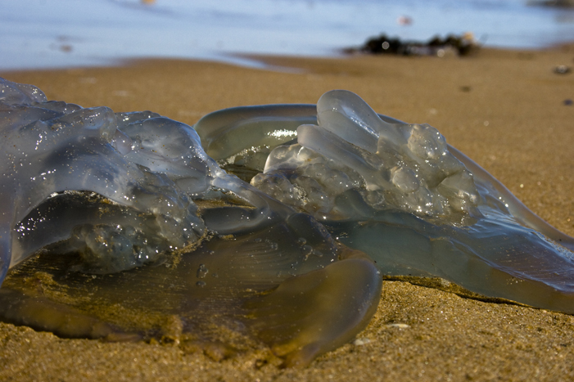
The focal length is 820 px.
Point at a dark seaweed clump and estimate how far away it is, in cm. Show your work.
Pixel: (422, 47)
Endpoints: (358, 49), (478, 45)
Span in pixels = √((478 − 358)² + (49 − 45)²) = 120 px
Real span ≈ 40.0 cm
Distance from the camera = focal length × real span ÷ span in pixels = 820 × 40.0 ÷ 120 = 273.3 cm
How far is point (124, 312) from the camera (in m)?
1.229
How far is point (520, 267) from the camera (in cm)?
129.6
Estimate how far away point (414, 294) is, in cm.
128.3
